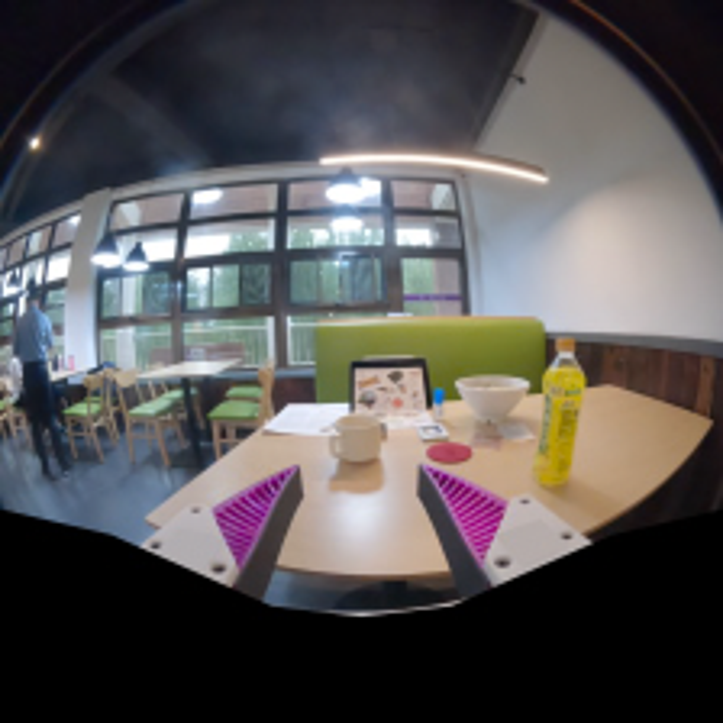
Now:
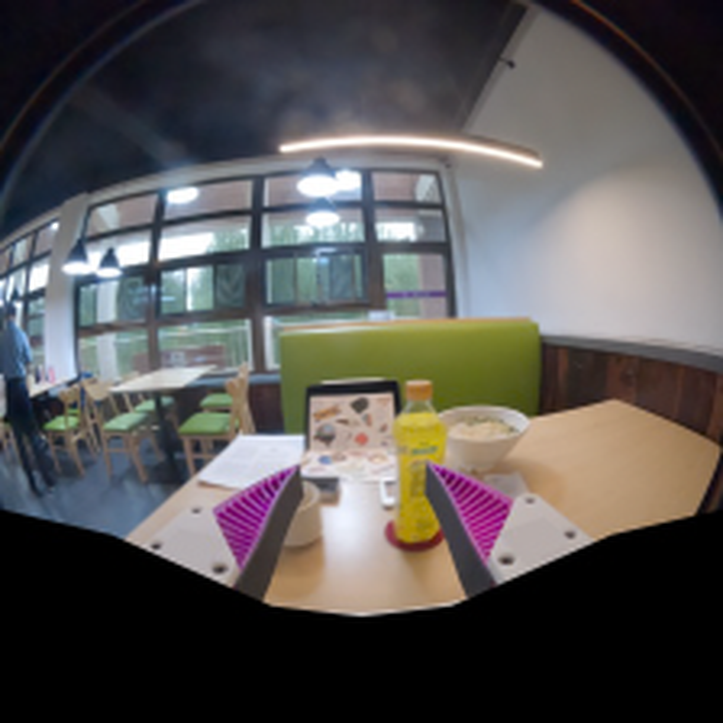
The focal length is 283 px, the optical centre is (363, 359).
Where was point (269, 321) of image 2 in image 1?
[291, 320]
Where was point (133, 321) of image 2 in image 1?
[158, 315]
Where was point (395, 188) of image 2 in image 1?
[412, 196]
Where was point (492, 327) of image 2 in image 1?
[501, 323]
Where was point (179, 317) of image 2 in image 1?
[204, 314]
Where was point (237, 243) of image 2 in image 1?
[261, 244]
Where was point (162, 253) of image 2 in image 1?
[188, 250]
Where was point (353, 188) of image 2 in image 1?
[373, 195]
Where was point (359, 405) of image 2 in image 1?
[395, 376]
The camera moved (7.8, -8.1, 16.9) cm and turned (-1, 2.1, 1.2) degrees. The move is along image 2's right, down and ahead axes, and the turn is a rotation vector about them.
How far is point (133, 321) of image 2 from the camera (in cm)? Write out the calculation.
Same point in image 1: (158, 315)
Lens distortion: too large to triangulate
Depth by eye: about 239.5 cm
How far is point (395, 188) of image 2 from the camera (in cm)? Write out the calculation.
Same point in image 1: (412, 196)
Lens distortion: too large to triangulate
Depth by eye: about 250.1 cm
